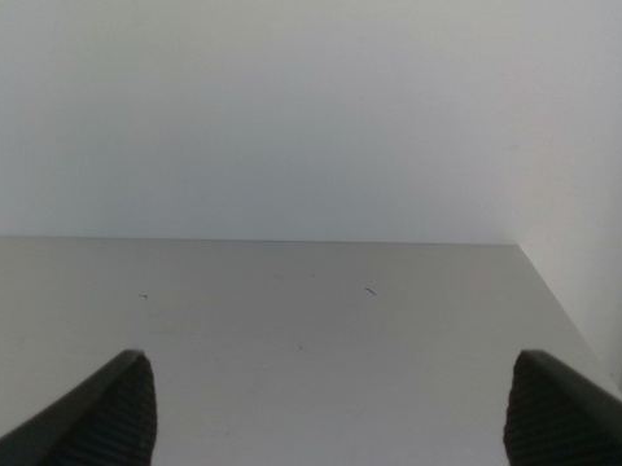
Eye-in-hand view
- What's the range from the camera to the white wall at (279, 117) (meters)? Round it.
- 0.60 m
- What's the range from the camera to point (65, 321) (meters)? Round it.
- 0.48 m
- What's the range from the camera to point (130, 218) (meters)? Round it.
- 0.65 m
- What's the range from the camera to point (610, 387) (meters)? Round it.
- 0.42 m
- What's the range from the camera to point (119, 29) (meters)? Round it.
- 0.56 m
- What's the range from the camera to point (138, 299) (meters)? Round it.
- 0.53 m
